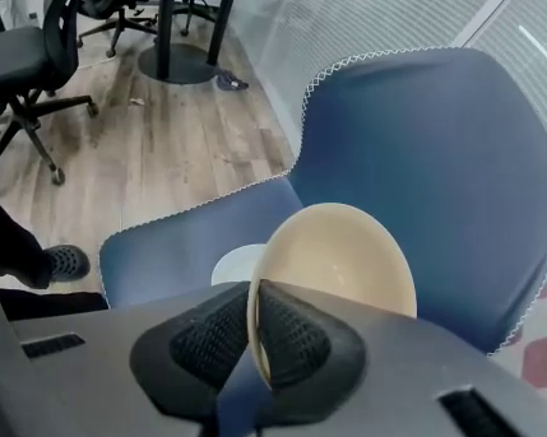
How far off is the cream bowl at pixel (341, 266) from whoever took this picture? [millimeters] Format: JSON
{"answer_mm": 153}
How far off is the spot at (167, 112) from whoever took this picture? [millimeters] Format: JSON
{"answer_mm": 847}
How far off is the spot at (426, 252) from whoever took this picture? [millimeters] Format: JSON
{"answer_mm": 251}
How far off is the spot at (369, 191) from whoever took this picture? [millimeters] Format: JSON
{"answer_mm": 285}
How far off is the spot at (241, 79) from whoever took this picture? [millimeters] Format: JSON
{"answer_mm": 1176}
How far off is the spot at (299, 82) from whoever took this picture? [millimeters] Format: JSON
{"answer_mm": 932}
